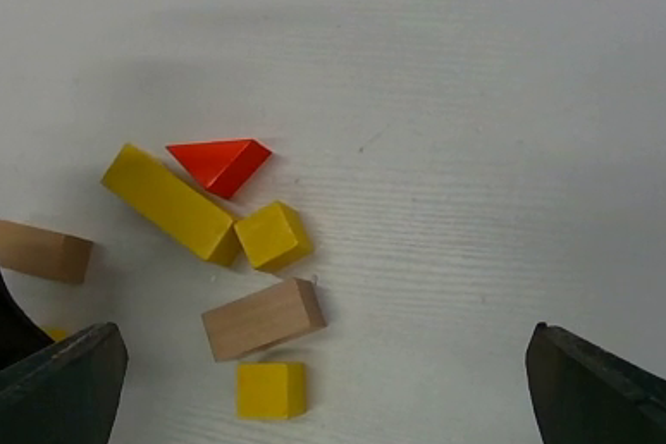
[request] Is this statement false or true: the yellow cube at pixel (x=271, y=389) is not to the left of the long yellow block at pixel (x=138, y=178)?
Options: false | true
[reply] true
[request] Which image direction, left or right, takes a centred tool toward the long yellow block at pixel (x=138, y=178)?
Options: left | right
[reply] left
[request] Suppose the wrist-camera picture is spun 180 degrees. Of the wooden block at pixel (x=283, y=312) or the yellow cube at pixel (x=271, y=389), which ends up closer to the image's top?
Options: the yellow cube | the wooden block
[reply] the yellow cube
